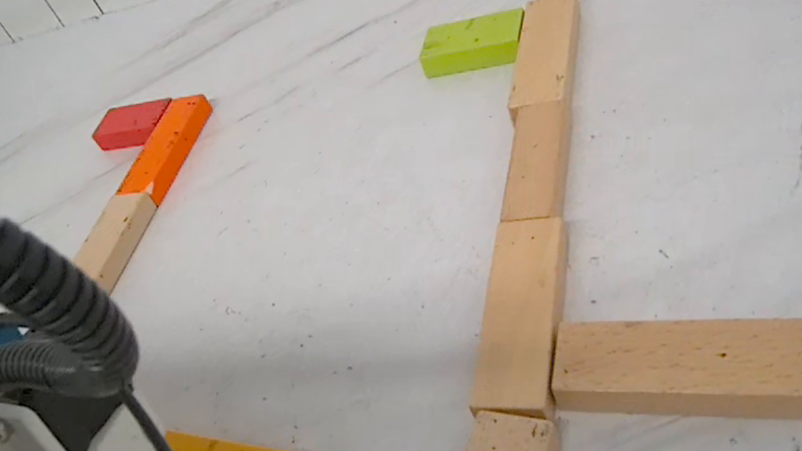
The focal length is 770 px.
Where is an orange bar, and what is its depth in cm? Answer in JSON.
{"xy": [184, 121], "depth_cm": 51.9}
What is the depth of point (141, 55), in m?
0.65
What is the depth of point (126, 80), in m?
0.63
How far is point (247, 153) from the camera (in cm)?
48.9
